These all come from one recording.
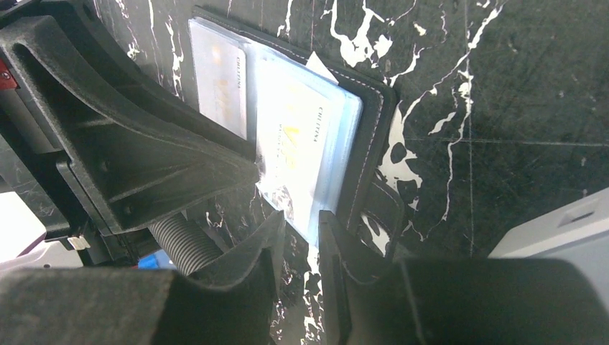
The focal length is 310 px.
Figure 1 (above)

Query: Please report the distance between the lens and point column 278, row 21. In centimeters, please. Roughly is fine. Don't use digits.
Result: fifteen centimetres
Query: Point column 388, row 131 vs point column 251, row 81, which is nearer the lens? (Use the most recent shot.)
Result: point column 388, row 131
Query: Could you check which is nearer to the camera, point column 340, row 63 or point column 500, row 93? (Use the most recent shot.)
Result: point column 500, row 93
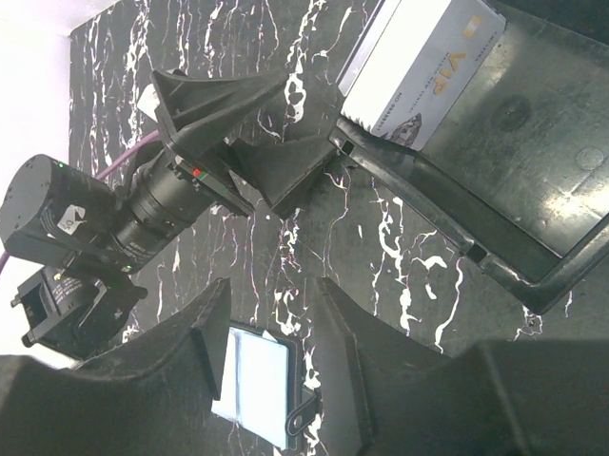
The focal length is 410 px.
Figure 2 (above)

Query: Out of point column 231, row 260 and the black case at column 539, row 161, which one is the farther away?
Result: point column 231, row 260
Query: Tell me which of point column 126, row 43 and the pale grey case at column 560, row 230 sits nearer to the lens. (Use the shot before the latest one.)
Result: the pale grey case at column 560, row 230
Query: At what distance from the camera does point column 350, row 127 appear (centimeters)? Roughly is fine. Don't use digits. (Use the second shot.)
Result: twenty-five centimetres
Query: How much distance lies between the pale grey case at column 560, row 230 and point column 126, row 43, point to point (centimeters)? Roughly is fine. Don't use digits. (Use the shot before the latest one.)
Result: forty-two centimetres
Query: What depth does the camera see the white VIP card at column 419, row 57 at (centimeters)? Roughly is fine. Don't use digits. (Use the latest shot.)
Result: twenty-three centimetres
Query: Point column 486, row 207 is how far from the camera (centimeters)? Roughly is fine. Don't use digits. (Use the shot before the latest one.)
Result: eleven centimetres
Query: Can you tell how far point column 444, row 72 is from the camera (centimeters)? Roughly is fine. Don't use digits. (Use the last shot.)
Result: twenty-five centimetres
